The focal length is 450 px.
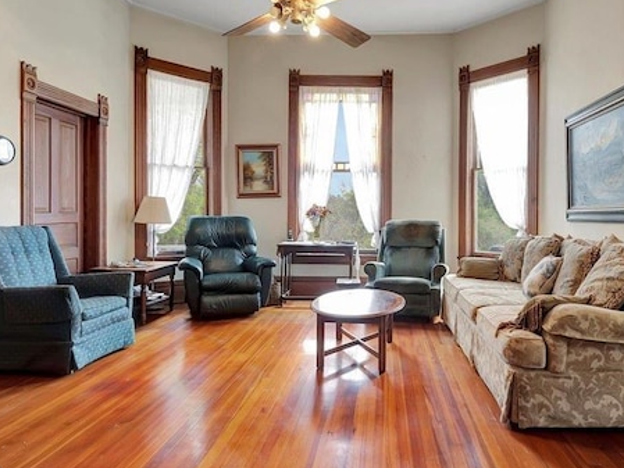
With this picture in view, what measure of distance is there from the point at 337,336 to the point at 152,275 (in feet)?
6.74

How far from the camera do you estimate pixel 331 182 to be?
5889mm

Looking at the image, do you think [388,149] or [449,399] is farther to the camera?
[388,149]

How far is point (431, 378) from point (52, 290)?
2.70m

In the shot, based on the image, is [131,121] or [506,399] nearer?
[506,399]

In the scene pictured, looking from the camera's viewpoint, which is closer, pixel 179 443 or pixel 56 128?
pixel 179 443

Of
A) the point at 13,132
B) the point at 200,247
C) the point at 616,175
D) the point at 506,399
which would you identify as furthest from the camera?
the point at 200,247

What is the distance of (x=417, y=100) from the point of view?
5550 mm

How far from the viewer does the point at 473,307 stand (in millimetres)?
3209

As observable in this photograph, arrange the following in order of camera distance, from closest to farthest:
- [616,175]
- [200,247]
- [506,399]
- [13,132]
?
[506,399] → [616,175] → [13,132] → [200,247]

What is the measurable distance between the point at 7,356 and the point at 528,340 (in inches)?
137

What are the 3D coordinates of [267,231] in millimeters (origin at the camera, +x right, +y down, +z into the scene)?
(-553, -49, 5976)

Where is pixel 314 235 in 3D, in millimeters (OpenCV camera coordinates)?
(60, 7, 5834)

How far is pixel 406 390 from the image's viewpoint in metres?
2.88

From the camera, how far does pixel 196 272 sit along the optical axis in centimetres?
487

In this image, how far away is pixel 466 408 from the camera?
2597 millimetres

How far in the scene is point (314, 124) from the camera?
580 cm

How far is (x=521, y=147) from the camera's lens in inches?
191

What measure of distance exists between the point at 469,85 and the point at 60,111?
4426 millimetres

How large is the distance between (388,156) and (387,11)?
5.60ft

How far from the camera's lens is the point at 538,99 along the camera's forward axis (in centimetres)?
460

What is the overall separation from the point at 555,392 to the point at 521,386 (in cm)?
17

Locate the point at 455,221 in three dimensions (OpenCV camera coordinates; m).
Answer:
(1.82, -0.16, 5.49)
